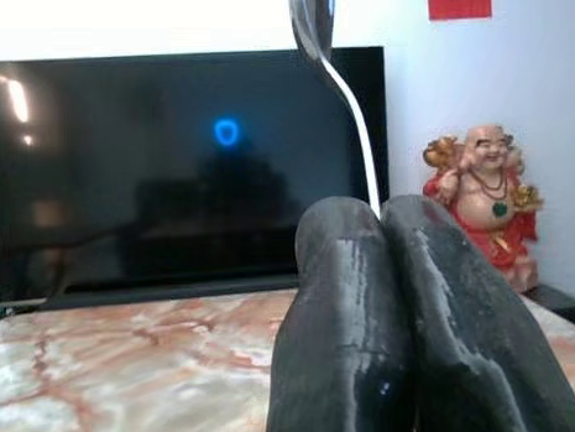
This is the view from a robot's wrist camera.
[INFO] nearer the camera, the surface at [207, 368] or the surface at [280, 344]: the surface at [280, 344]
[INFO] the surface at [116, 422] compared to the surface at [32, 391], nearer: the surface at [116, 422]
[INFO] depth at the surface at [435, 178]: 135.6 cm
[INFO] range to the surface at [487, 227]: 131.7 cm
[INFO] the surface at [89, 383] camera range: 60.4 cm
